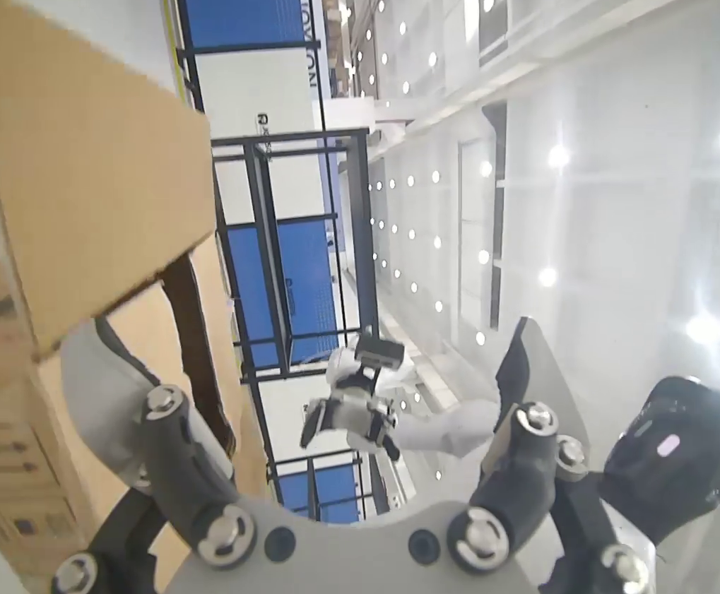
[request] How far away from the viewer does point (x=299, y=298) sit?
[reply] 330.8 cm
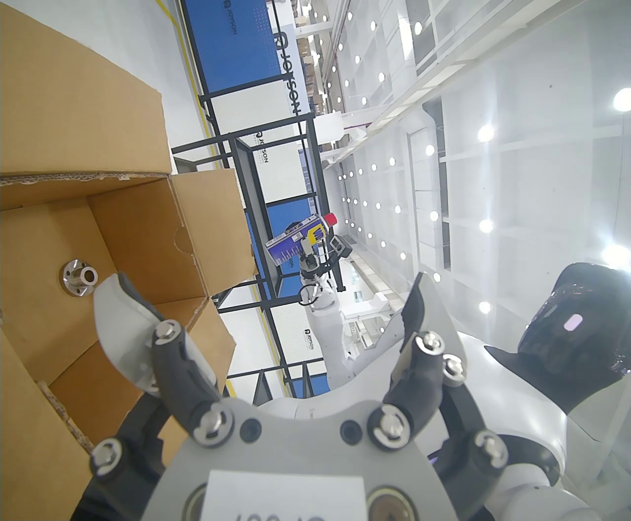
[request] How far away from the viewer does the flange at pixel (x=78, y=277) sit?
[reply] 32.8 cm
